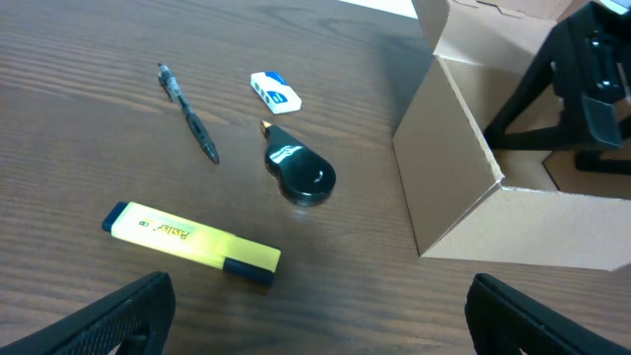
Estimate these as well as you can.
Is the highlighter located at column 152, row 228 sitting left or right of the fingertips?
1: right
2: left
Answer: 2
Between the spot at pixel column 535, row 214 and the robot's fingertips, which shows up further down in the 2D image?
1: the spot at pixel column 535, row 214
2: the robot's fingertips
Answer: 2
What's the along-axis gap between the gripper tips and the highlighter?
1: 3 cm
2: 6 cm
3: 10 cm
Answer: 3
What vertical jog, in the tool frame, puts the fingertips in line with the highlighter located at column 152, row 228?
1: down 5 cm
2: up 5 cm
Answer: 1
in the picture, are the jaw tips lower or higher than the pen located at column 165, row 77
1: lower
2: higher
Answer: 1
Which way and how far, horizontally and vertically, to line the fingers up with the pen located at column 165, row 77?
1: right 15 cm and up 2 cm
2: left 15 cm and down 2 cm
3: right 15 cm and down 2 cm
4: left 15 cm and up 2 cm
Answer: 4
